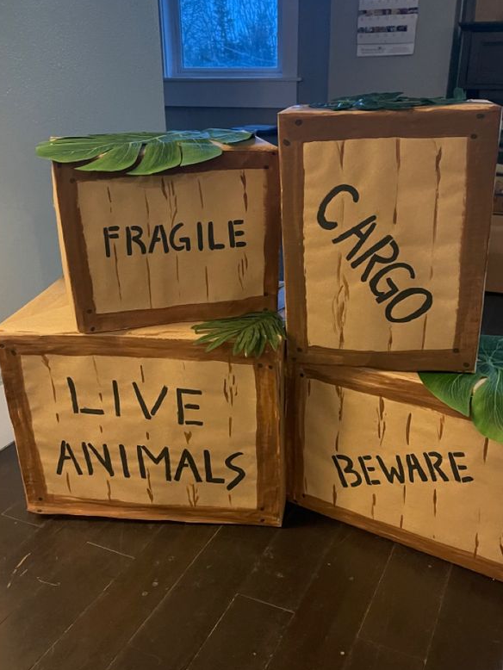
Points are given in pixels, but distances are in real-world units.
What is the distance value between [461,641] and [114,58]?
66.9 inches

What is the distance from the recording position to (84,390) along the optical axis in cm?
134

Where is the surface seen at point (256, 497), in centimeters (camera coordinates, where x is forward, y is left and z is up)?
(138, -1, -35)

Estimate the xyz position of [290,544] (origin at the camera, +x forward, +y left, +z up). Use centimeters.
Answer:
(134, -8, -44)

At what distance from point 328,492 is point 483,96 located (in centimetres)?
227

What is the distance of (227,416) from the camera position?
4.31 feet

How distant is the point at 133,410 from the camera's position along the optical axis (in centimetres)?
134

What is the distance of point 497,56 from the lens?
8.90 feet

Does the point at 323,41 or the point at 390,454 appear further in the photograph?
the point at 323,41

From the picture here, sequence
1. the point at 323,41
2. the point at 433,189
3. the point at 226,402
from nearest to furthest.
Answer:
the point at 433,189 < the point at 226,402 < the point at 323,41

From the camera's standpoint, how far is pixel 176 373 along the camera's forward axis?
1297mm

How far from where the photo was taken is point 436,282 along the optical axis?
1160 millimetres

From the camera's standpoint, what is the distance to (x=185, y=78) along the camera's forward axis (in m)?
3.72

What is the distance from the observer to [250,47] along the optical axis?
361cm

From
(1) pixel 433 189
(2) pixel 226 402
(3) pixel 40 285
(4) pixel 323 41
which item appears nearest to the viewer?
(1) pixel 433 189

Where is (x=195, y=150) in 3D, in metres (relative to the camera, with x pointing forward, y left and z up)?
(1.19, 0.10, 0.34)

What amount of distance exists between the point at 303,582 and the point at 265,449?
270mm

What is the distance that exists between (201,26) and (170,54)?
0.24 m

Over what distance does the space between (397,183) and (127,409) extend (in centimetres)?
70

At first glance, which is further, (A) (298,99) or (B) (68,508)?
(A) (298,99)

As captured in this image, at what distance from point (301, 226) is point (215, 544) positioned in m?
0.69

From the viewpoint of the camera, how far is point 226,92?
12.0 feet
